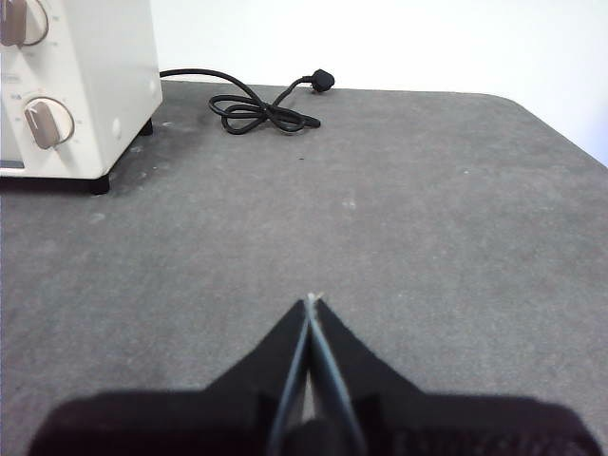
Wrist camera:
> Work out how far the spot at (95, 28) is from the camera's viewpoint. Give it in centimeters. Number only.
33.9
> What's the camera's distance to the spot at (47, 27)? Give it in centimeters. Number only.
29.8
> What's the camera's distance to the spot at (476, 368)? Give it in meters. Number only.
0.264
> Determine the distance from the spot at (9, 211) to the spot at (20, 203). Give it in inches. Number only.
0.5
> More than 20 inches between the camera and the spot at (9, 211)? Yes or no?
No
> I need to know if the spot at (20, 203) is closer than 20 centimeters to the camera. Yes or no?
No
